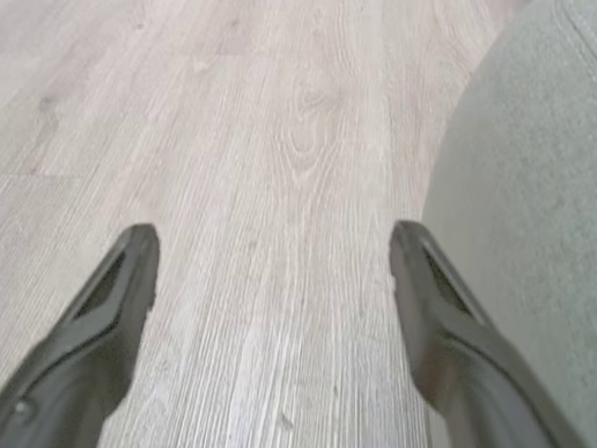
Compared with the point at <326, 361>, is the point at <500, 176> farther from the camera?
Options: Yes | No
No

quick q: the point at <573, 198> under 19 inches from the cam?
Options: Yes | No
Yes

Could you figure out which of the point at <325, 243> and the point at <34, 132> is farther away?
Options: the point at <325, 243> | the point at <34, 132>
the point at <34, 132>

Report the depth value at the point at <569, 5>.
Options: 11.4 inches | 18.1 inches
11.4 inches

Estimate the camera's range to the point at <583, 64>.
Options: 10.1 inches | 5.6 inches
10.1 inches

